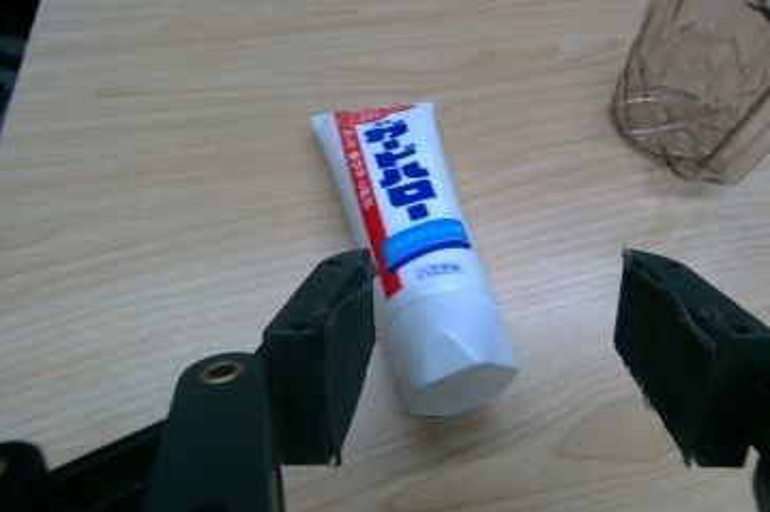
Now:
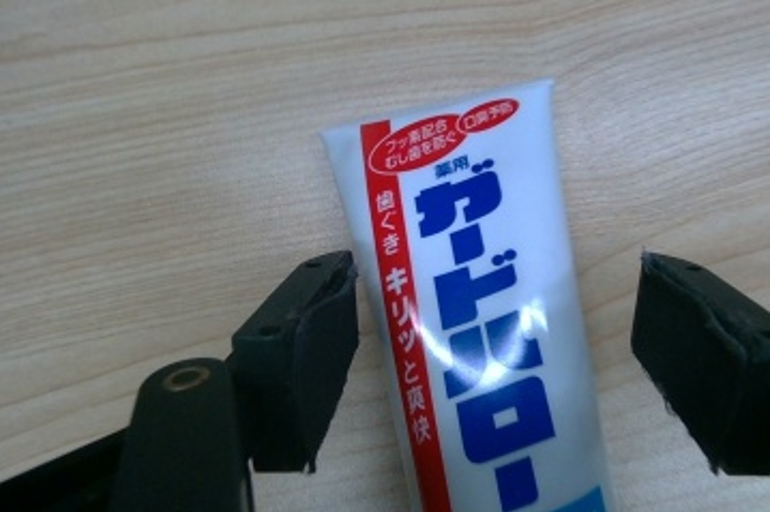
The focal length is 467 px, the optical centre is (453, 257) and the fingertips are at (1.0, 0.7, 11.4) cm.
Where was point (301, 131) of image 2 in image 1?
[295, 129]
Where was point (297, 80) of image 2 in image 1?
[292, 108]
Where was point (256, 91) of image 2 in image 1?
[268, 112]
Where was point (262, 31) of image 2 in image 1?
[275, 88]
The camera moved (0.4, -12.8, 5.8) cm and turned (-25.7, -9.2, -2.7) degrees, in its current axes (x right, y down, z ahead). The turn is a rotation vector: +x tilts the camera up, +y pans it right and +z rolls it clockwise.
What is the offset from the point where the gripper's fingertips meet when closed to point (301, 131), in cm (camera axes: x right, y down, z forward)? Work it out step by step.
In image 1: (295, 129)
Lens distortion: small
With the camera's turn undone = (295, 129) rotated by (25.7, 9.2, 2.7) degrees = (358, -144)
Disparity in y = -144 - 131 = -275 px
Pixels from centre = -144 - 257 = -401 px
Depth = (focal length × move down - pixels from centre × move ahead) / disparity = (467 × (-12.8) - (-401) × 5.8) / (-275) = (-5977.6 - (-2325.8)) / (-275) = -3651.8 / (-275) = 13.3 cm
Right of the camera = (x - centre x) × depth / focal length = (301 - 453) × 13.3 / 467 = -4.3 cm
Down from the camera = (y - centre y) × depth / focal length = (131 - 257) × 13.3 / 467 = -3.6 cm
From the fingertips = (right, down, depth) - fingertips = (-4.3, -3.6, 13.3) - (1.0, 0.7, 11.4) = (-5.3, -4.3, 1.9) cm
Would closing now pinch that exact spot? no
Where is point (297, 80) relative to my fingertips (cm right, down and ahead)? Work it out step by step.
In image 1: (292, 108)
Lens distortion: small
With the camera's turn undone = (292, 108) rotated by (25.7, 9.2, 2.7) degrees = (353, -177)
Disparity in y = -177 - 80 = -257 px
Pixels from centre = -177 - 257 = -434 px
Depth = (focal length × move down - pixels from centre × move ahead) / disparity = (467 × (-12.8) - (-434) × 5.8) / (-257) = (-5977.6 - (-2517.2)) / (-257) = -3460.4 / (-257) = 13.5 cm
Right of the camera = (x - centre x) × depth / focal length = (297 - 453) × 13.5 / 467 = -4.5 cm
Down from the camera = (y - centre y) × depth / focal length = (80 - 257) × 13.5 / 467 = -5.1 cm
From the fingertips = (right, down, depth) - fingertips = (-4.5, -5.1, 13.5) - (1.0, 0.7, 11.4) = (-5.5, -5.8, 2.1) cm
Would closing now pinch that exact spot? no
